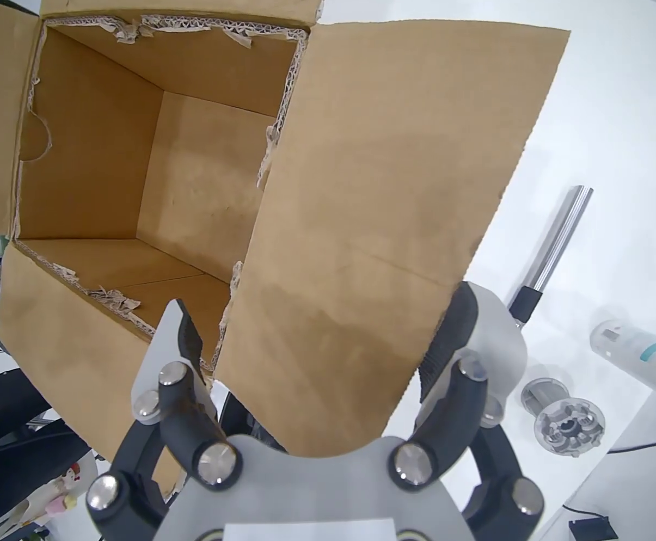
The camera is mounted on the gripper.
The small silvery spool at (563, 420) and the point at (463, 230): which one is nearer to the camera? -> The point at (463, 230).
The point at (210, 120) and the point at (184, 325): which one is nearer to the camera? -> The point at (184, 325).
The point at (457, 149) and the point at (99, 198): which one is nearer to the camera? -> The point at (457, 149).
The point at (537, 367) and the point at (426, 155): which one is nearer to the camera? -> The point at (426, 155).
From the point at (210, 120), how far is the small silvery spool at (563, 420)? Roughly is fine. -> 51 cm.
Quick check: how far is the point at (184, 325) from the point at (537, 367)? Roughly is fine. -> 33 cm.
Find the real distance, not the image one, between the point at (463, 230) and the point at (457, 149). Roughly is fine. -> 3 cm.
